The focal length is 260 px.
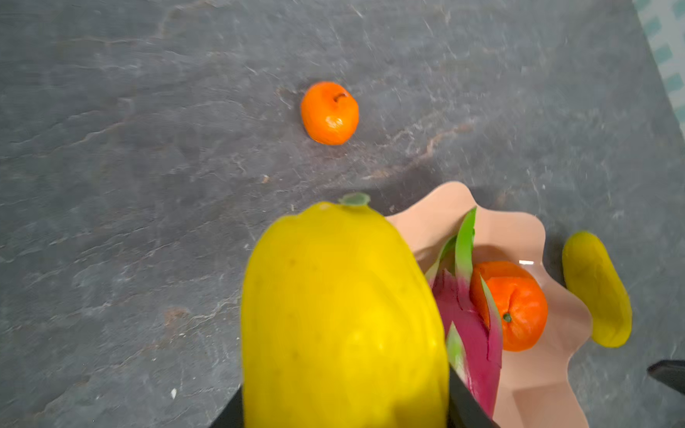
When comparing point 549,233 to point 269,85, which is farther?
point 549,233

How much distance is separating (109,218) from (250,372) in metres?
0.26

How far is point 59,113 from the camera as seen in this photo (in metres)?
0.24

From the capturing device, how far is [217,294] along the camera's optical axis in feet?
0.80

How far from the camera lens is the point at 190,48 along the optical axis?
0.928 feet

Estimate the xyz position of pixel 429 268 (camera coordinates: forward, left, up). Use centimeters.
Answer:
(26.2, -8.9, -5.2)

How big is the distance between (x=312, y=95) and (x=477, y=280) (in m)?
0.23

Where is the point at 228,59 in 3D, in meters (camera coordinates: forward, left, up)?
(0.290, 0.126, 0.160)

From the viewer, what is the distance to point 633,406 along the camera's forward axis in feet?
1.02

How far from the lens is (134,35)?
10.75 inches

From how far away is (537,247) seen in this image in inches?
10.28

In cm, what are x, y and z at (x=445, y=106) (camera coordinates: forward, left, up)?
(34.3, -13.9, 13.5)

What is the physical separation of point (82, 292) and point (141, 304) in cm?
4.5

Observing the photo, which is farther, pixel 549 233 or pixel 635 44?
pixel 635 44

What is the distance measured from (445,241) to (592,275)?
0.622 feet

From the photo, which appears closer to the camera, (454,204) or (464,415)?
(464,415)

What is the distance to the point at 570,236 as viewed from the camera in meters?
0.34

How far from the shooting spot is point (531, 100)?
1.249 ft

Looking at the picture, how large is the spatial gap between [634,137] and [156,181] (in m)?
0.69

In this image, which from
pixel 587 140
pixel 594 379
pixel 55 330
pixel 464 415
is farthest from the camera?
pixel 587 140

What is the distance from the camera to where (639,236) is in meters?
0.37

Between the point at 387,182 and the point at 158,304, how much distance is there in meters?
0.25

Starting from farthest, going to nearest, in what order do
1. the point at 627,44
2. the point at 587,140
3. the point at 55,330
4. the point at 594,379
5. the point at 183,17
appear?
1. the point at 627,44
2. the point at 587,140
3. the point at 594,379
4. the point at 183,17
5. the point at 55,330
